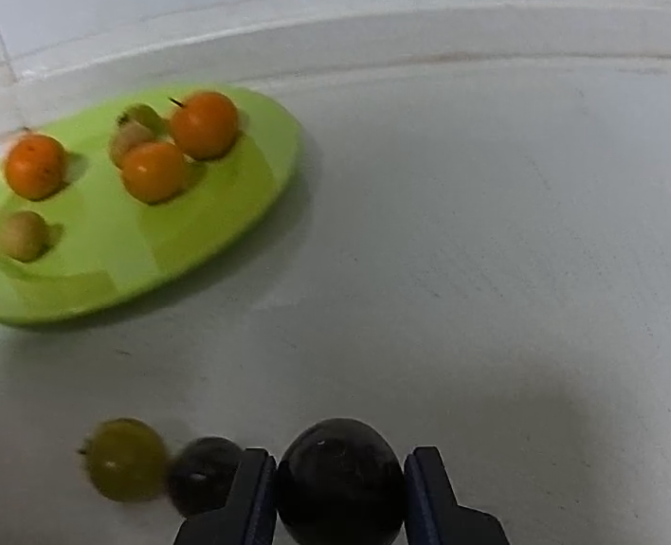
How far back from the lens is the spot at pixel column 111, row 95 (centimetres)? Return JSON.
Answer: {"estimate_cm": 41.2}
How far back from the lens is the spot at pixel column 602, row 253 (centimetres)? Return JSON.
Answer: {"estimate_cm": 24.3}
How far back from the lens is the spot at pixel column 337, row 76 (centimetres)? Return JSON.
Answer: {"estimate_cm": 41.1}
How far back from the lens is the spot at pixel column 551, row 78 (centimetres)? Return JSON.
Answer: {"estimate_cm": 38.2}
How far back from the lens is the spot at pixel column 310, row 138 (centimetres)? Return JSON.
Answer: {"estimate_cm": 34.1}
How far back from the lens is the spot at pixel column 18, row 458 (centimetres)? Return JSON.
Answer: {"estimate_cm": 19.3}
